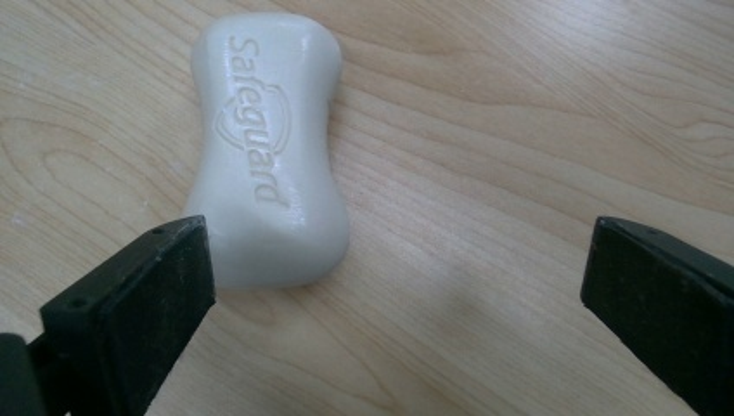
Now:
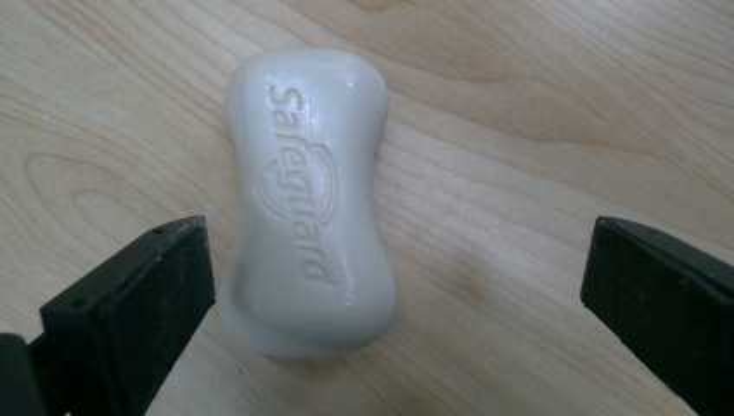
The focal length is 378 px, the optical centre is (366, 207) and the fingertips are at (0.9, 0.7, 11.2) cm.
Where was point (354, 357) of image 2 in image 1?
[313, 303]
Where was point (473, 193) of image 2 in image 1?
[426, 149]
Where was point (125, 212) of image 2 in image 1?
[93, 170]
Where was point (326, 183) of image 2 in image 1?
[279, 117]
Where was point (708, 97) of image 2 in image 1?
[636, 68]
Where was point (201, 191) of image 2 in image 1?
[169, 150]
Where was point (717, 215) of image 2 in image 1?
[652, 167]
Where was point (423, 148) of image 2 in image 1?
[378, 110]
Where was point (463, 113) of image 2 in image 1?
[414, 80]
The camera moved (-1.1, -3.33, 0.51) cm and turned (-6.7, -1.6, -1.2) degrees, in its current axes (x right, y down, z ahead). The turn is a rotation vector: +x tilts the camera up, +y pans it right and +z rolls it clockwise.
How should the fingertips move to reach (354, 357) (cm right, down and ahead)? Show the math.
In image 1: (313, 303)
Lens distortion: small
With the camera's turn undone = (313, 303) rotated by (6.7, 1.6, 1.2) degrees = (323, 256)
Disparity in y = 256 - 357 = -101 px
Pixels from centre = 256 - 207 = 49 px
Depth = (focal length * move down - pixels from centre * move ahead) / disparity = (378 * (-3.33) - 49 * 0.51) / (-101) = (-1258.74 - 24.99) / (-101) = -1283.73 / (-101) = 12.7 cm
Right of the camera = (x - centre x) * depth / focal length = (354 - 366) * 12.7 / 378 = -0.4 cm
Down from the camera = (y - centre y) * depth / focal length = (357 - 207) * 12.7 / 378 = 5.0 cm
Offset = (right, down, depth) - fingertips = (-0.4, 5.0, 12.7) - (0.9, 0.7, 11.2) = (-1.3, 4.3, 1.5) cm
Between the fingers? no
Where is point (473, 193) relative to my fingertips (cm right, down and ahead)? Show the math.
In image 1: (426, 149)
Lens distortion: small
With the camera's turn undone = (426, 149) rotated by (6.7, 1.6, 1.2) degrees = (440, 104)
Disparity in y = 104 - 193 = -89 px
Pixels from centre = 104 - 207 = -103 px
Depth = (focal length * move down - pixels from centre * move ahead) / disparity = (378 * (-3.33) - (-103) * 0.51) / (-89) = (-1258.74 - (-52.53)) / (-89) = -1206.21 / (-89) = 13.6 cm
Right of the camera = (x - centre x) * depth / focal length = (473 - 366) * 13.6 / 378 = 3.8 cm
Down from the camera = (y - centre y) * depth / focal length = (193 - 207) * 13.6 / 378 = -0.5 cm
Offset = (right, down, depth) - fingertips = (3.8, -0.5, 13.6) - (0.9, 0.7, 11.2) = (2.9, -1.2, 2.4) cm
Between the fingers? no
